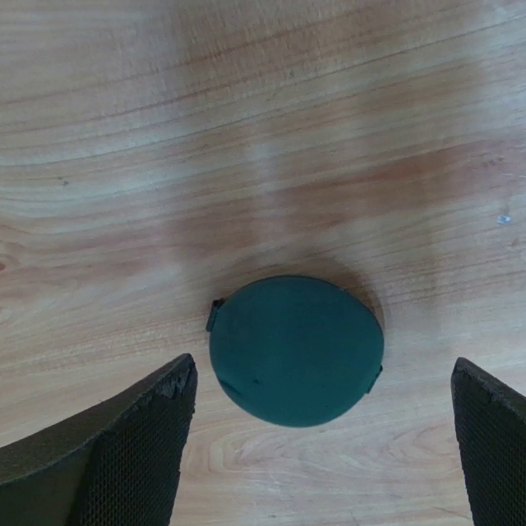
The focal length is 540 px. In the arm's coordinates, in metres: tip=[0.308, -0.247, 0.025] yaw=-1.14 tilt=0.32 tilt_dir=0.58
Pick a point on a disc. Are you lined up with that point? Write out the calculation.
Disc: at (295, 351)
Spot straight below the gripper: (324, 351)
Error right in the picture: about -0.009 m
Error up in the picture: about 0.000 m
Picture right, in the arm's axes = (cos(yaw), sin(yaw)) = (cos(-1.14), sin(-1.14)) = (0.418, -0.909)
Picture up, in the arm's axes = (-sin(yaw), cos(yaw)) = (0.909, 0.418)
Move = error right * picture right + error up * picture up = -0.009 * (0.418, -0.909) + 0.000 * (0.909, 0.418) = (-0.004, 0.008) m
Target = tip + move = (0.308, -0.247) + (-0.004, 0.008) = (0.304, -0.239) m
Distance to move = sqrt((-0.004)^2 + 0.008^2) = 0.009 m
Lined up (within 0.02 m)? 0.009 < 0.02, so yes
